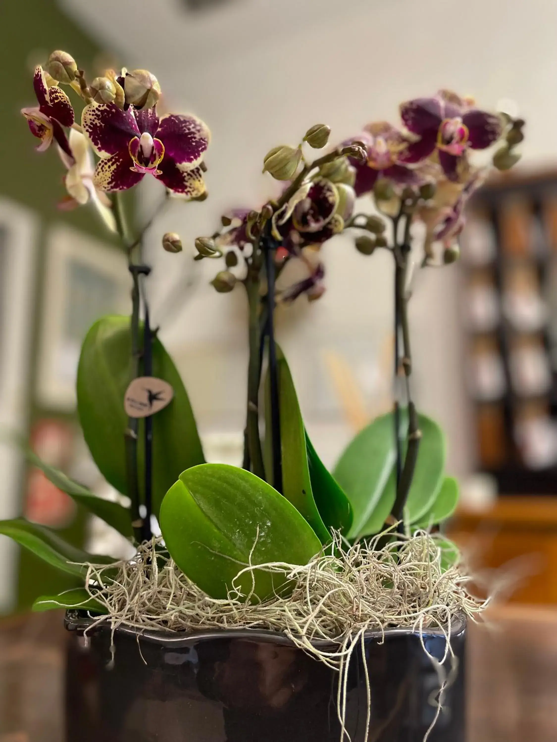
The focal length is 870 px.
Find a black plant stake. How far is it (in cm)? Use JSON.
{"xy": [147, 430], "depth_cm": 43.7}
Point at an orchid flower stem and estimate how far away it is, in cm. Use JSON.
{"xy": [136, 367], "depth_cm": 43.6}
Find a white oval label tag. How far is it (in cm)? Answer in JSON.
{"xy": [147, 396], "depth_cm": 43.0}
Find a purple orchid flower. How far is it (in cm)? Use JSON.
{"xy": [147, 148], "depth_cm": 40.1}
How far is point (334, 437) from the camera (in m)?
2.141
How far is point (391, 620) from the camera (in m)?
0.382
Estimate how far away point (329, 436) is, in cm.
214.6
